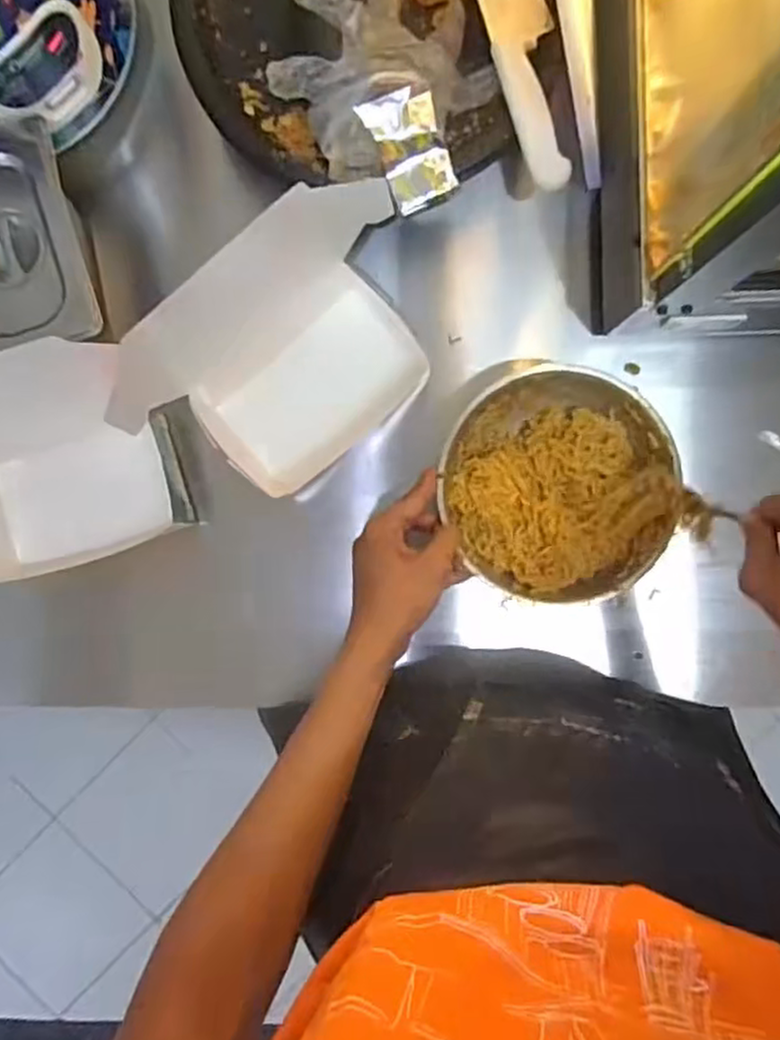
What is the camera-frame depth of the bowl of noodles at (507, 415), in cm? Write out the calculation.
Edge pixels: (437, 478), (682, 478)
Physical span across the view ≈ 20.6 cm
Span in the image = 682 - 437 = 245 px
Focal length ≈ 710 px
Distance from the camera = focal length × physical span / span in the image = 710 × 20.6 / 245 = 59.7 cm
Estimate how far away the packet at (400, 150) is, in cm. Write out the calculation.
Edge pixels: (389, 93), (436, 204)
Physical span across the view ≈ 9.6 cm
Span in the image = √((436 - 389)² + (204 - 93)²) = 121 px
Distance from the camera = focal length × physical span / span in the image = 710 × 9.6 / 121 = 56.3 cm
